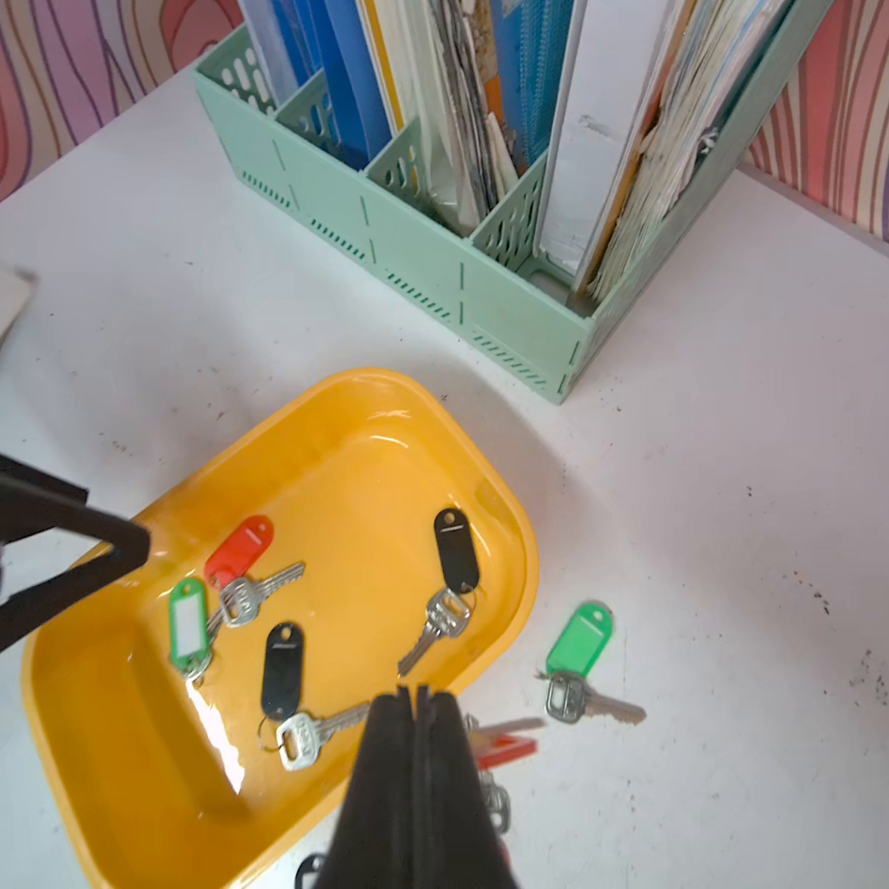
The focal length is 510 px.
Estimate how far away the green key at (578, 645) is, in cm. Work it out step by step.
Physical span ≈ 4.2 cm
Edge pixels: (564, 670), (604, 605)
Apparent span = √((604 − 564)² + (670 − 605)²) = 76 px
Depth = focal length × physical span / apparent span = 510 × 4.2 / 76 = 28.2 cm
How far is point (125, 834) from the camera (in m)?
0.24
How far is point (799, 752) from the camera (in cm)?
26.8
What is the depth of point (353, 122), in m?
0.36
